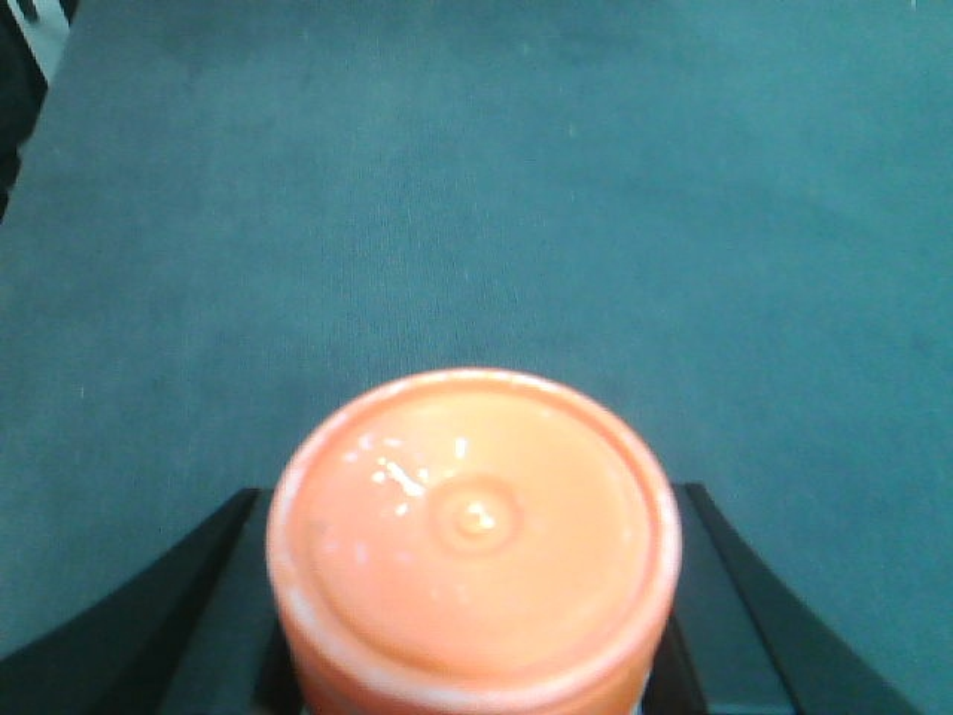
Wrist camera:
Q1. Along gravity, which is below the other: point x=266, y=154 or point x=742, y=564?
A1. point x=266, y=154

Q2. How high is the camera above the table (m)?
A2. 0.390

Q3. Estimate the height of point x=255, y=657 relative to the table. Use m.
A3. 0.306

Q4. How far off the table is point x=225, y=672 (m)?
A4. 0.307

